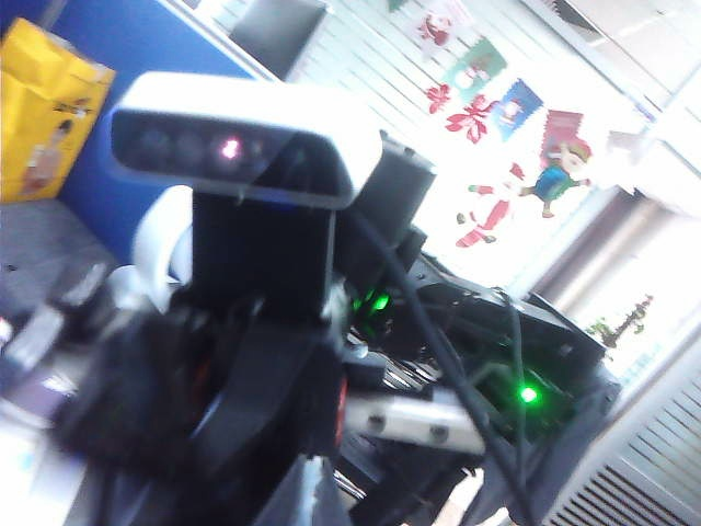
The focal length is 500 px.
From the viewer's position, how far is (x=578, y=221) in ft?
7.60

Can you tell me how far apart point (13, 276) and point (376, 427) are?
22.99 inches

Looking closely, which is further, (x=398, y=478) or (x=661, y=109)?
(x=661, y=109)

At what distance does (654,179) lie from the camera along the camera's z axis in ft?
7.53

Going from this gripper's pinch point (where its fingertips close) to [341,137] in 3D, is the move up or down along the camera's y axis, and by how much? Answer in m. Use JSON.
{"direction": "up", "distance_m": 0.072}

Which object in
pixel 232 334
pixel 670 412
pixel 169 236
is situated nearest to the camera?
pixel 232 334

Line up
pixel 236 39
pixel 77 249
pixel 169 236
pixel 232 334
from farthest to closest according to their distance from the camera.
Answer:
1. pixel 236 39
2. pixel 77 249
3. pixel 169 236
4. pixel 232 334

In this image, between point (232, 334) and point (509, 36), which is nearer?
point (232, 334)

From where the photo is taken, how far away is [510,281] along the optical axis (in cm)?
234.7

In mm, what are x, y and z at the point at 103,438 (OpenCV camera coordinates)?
(-63, 43, 122)

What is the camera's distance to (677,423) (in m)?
2.09

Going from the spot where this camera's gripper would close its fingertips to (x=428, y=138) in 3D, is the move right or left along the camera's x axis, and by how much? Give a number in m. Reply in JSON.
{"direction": "right", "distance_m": 0.318}

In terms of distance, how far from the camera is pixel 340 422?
0.17 m

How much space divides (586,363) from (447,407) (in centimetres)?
32.4

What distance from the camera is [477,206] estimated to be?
7.458 feet

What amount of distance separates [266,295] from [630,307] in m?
2.78

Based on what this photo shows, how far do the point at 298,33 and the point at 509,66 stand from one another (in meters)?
1.57

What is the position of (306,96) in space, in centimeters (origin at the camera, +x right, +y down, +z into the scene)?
(-1.5, -4.7, 13.9)

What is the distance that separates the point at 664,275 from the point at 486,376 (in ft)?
8.46

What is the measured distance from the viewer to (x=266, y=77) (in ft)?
2.65

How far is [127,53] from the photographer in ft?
2.60

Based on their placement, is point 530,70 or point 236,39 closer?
point 236,39

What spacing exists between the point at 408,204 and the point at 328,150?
101mm

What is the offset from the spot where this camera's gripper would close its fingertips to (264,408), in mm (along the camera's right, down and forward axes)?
(-17, 1, 40)

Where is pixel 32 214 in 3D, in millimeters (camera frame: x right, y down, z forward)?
(-470, -72, 717)

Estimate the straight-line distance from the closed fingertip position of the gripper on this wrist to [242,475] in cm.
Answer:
4.9

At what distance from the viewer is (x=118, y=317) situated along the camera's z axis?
0.16m
